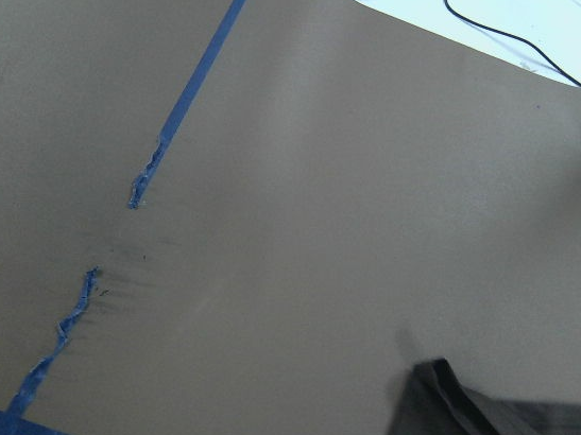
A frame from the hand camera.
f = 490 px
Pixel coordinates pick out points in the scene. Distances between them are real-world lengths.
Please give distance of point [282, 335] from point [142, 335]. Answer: 3.4 inches
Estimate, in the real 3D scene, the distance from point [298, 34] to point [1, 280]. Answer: 11.5 inches
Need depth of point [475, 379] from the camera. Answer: 12.9 inches
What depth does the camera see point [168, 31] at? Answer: 15.9 inches
